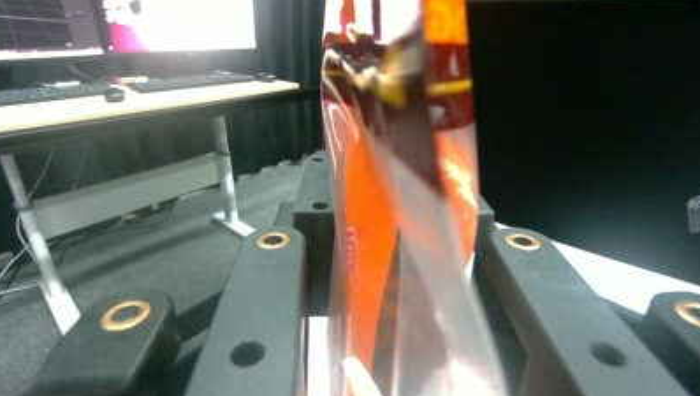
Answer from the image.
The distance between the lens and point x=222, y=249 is 1.78 m.
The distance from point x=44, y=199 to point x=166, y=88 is 0.61 m.
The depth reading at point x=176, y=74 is 1.68 m.
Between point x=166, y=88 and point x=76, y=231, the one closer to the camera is point x=166, y=88.
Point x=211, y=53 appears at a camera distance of 1.64 m.
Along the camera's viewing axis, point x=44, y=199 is 1.36 m out.
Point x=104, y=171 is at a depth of 1.76 m.
